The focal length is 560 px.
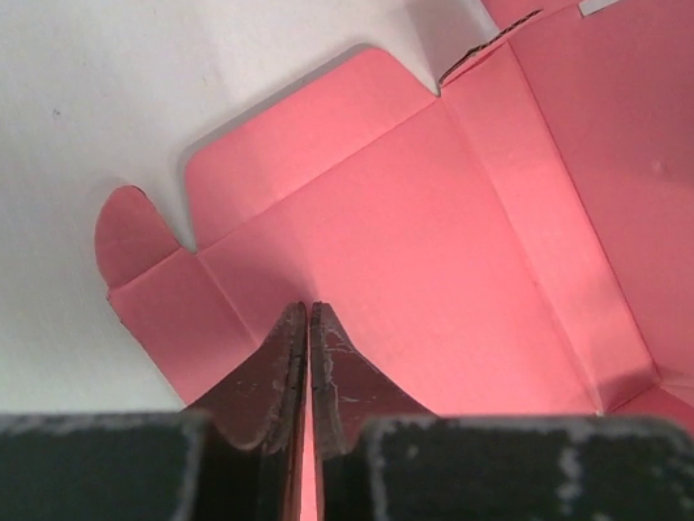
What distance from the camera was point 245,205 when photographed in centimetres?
14.5

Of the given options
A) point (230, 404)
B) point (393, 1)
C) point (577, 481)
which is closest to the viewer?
point (577, 481)

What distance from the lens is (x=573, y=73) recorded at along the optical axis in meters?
0.149

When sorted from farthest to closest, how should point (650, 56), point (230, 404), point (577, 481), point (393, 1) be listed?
1. point (393, 1)
2. point (650, 56)
3. point (230, 404)
4. point (577, 481)

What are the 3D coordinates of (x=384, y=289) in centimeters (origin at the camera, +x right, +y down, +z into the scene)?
(1.0, 0.8, 16.0)

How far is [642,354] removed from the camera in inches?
7.56

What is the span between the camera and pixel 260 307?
0.149 metres

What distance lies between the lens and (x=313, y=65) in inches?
5.71

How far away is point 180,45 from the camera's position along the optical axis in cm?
13.4

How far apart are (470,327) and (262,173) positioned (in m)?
0.077

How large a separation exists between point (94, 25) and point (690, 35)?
0.431 feet

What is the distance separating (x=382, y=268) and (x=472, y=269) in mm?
28

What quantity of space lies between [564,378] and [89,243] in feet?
0.488

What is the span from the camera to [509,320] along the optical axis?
17.5cm

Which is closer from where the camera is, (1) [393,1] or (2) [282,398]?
(2) [282,398]

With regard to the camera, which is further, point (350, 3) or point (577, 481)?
point (350, 3)

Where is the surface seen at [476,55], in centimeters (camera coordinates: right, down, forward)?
(3.6, -5.7, 15.6)

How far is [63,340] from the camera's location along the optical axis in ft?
0.443

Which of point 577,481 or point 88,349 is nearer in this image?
point 577,481

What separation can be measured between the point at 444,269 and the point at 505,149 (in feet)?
0.128

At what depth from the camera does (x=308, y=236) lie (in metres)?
0.151

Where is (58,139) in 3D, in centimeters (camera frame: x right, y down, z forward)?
(-6.9, -2.9, 12.8)

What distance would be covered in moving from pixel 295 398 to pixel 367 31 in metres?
0.102
